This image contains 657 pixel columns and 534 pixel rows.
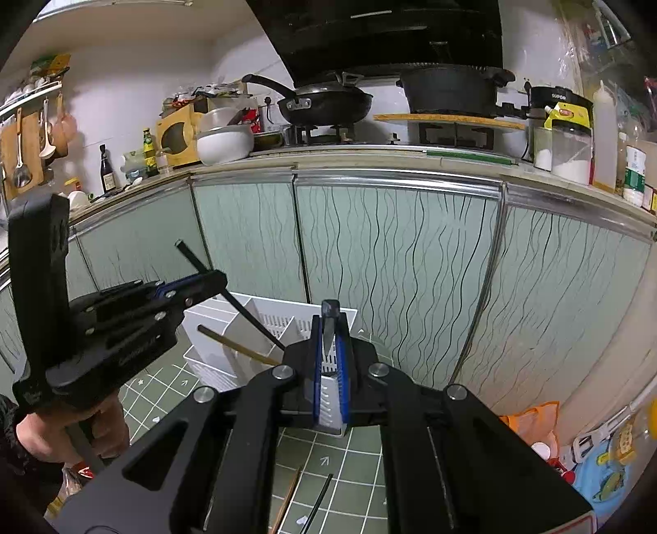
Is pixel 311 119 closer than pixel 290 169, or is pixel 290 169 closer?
pixel 290 169

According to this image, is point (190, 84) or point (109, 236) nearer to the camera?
point (109, 236)

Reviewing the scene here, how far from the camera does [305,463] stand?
265 mm

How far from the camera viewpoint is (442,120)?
0.499m

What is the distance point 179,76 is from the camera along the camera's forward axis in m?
0.980

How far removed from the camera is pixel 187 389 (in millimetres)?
375

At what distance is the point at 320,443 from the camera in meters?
0.294

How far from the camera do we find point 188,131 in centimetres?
88.8

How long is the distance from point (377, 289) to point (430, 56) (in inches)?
33.60

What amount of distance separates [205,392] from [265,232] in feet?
2.131

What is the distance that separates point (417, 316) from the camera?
0.565 meters

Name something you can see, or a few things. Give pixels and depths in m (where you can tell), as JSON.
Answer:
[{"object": "green tiled mat", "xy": [352, 472], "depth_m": 0.251}, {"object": "white utensil organizer", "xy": [235, 331], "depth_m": 0.277}, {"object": "dark chopstick", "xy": [329, 316], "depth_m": 0.117}, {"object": "orange bag", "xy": [529, 423]}]

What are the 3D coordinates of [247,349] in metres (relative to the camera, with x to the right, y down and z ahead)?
(-0.076, 0.084, 0.226)

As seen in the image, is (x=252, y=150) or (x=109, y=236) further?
(x=252, y=150)

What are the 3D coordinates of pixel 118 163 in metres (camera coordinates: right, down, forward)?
(-1.024, -0.490, 0.862)

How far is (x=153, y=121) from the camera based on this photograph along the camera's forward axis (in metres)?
0.961

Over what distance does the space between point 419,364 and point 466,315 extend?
21.9 centimetres

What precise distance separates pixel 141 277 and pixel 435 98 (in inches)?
40.05
